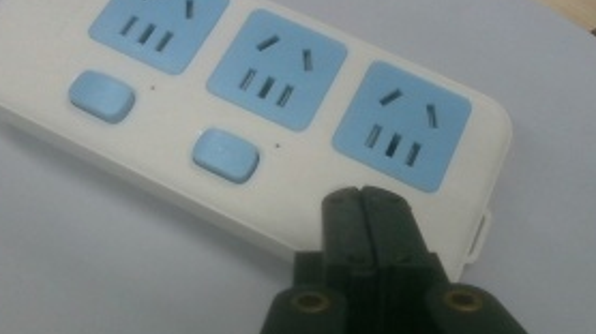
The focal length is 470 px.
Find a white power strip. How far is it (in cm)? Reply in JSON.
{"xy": [247, 112], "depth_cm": 14.0}
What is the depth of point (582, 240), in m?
0.166
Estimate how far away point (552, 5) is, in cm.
22.2
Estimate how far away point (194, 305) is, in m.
0.152
